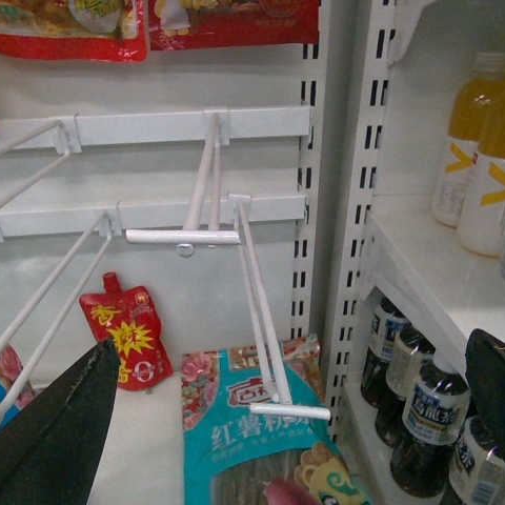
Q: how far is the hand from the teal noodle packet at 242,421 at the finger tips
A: 43.5 centimeters.
